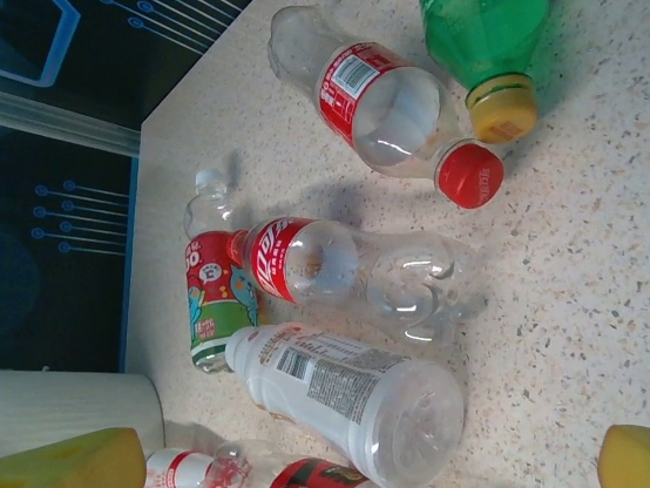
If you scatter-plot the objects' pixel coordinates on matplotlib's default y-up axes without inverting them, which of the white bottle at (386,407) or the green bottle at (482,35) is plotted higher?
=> the white bottle
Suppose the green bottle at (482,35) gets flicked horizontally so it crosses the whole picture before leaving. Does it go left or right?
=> left
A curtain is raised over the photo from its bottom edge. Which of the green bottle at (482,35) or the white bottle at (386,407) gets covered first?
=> the white bottle
